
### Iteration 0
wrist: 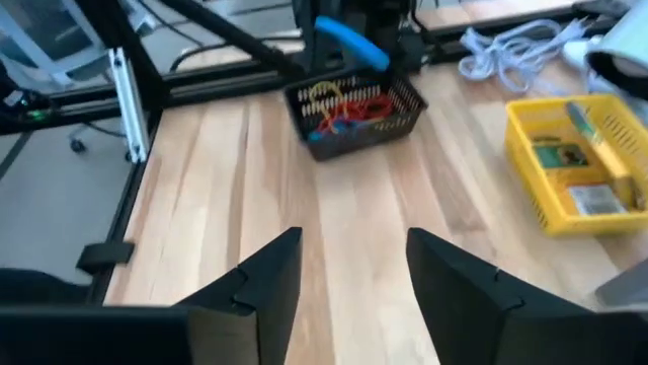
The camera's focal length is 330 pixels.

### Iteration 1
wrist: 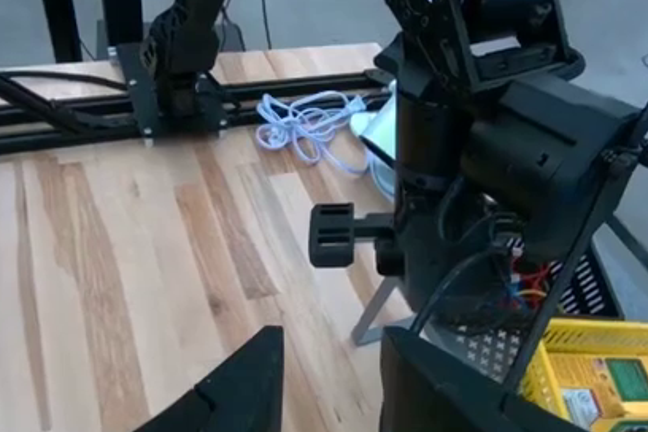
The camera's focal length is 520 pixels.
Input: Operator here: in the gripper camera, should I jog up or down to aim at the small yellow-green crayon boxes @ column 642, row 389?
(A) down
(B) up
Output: (A)
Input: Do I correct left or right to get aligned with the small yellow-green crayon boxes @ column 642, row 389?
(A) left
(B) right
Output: (B)
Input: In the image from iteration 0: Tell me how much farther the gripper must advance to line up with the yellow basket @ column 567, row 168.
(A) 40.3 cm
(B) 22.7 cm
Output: (B)
